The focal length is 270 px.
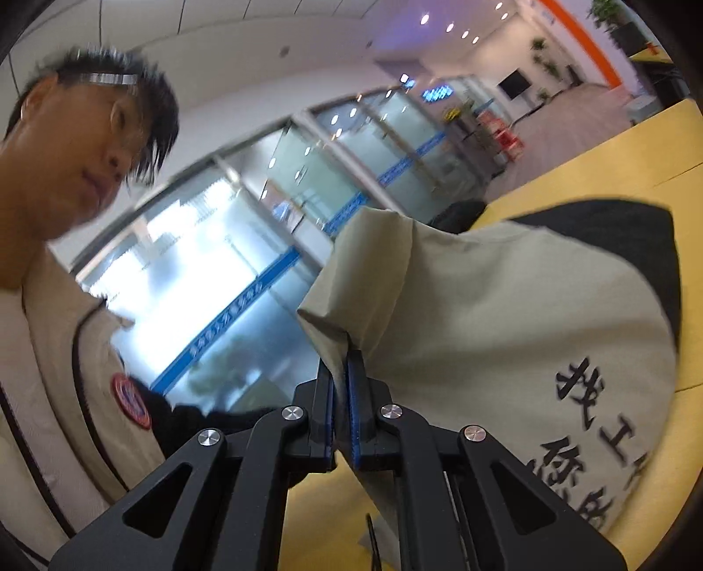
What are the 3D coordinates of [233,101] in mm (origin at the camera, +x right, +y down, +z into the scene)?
(-1055, -1886, 2093)

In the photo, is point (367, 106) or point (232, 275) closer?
point (232, 275)

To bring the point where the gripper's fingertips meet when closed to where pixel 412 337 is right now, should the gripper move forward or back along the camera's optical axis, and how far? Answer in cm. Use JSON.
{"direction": "forward", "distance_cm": 2.8}

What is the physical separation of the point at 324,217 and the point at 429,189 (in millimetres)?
1307

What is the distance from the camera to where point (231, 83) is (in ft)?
6.689

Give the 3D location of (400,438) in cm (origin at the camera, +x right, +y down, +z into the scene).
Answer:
(1.8, 4.3, 7.0)

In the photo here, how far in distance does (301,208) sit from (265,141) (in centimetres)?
92.3

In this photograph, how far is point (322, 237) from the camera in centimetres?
314.6

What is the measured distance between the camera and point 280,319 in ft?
6.222

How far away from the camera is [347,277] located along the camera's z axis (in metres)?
0.124

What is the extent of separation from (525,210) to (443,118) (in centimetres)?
401.1

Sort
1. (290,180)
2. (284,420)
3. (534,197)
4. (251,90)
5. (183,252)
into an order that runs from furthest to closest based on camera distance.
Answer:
(290,180) > (251,90) > (183,252) > (534,197) > (284,420)

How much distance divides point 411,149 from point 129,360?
3.560 metres

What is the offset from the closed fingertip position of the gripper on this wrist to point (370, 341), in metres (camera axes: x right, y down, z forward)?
(0.014, -0.012, 0.002)

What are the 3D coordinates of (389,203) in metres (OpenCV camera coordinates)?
(0.497, -0.847, 2.540)

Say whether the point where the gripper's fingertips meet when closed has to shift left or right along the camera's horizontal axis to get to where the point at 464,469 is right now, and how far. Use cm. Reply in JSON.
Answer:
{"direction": "right", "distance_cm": 3.5}

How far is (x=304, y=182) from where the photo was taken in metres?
2.832

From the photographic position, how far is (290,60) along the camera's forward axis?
2295 millimetres

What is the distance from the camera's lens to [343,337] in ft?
0.409

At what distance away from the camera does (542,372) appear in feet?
0.452

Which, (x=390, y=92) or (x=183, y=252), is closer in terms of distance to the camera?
(x=183, y=252)

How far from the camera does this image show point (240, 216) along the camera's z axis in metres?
1.905

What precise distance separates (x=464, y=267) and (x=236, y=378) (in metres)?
1.794

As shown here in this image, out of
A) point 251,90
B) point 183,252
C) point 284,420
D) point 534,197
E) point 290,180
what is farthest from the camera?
point 290,180

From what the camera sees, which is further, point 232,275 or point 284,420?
point 232,275

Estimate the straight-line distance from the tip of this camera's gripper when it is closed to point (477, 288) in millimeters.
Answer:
114

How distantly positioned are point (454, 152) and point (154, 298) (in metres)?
4.100
